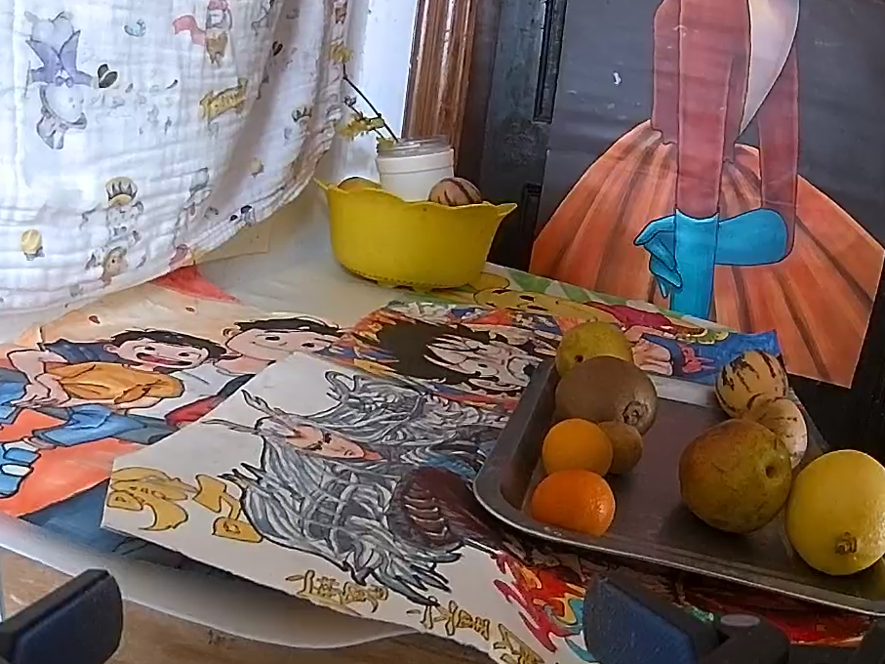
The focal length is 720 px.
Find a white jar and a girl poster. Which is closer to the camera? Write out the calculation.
White jar: pixel (416, 164), depth ≈ 70.0 cm
Girl poster: pixel (738, 66), depth ≈ 90.1 cm
Comparison: 70.0 < 90.1
Closer to the camera: white jar
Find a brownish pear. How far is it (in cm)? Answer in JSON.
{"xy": [735, 478], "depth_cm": 28.0}
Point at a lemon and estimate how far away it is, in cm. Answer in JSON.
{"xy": [842, 511], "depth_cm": 24.8}
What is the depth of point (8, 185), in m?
0.32
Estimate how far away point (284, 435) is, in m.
0.34
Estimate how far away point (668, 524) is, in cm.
30.4
